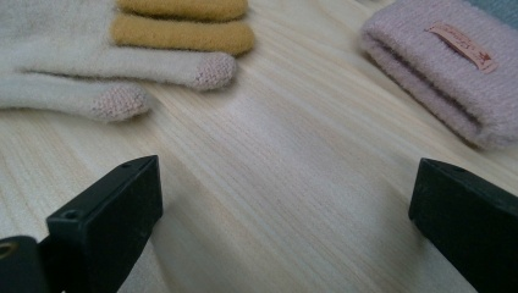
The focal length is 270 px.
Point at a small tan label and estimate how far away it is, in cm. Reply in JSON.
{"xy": [448, 33], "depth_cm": 11.4}
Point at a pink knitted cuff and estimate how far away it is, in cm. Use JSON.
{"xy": [469, 97], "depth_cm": 10.2}
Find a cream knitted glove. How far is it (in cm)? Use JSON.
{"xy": [56, 49], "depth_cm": 12.4}
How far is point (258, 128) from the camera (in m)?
0.11
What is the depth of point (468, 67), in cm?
10.7
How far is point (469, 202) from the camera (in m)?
0.06
